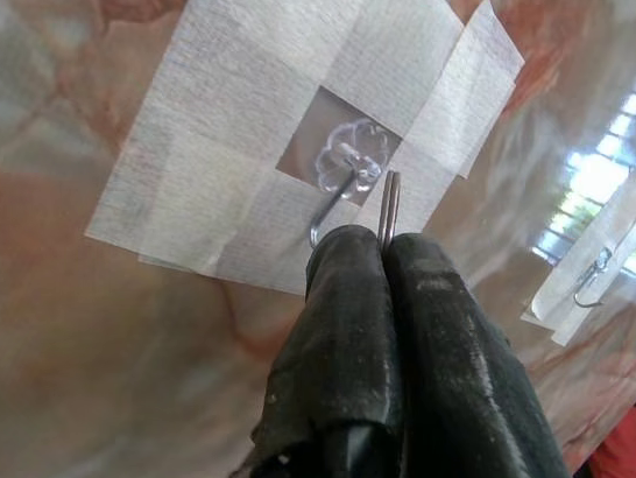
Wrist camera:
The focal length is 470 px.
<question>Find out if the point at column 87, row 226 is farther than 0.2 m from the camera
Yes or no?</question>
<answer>No</answer>
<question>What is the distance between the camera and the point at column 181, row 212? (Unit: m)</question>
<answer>0.112</answer>
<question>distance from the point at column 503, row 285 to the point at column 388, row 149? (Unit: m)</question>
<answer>0.114</answer>
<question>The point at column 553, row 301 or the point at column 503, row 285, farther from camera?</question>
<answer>point at column 553, row 301</answer>
